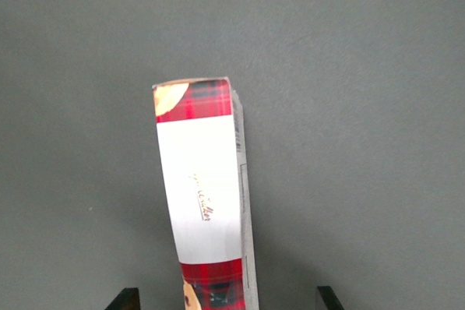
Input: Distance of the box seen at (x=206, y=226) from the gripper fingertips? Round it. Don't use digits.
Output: four centimetres
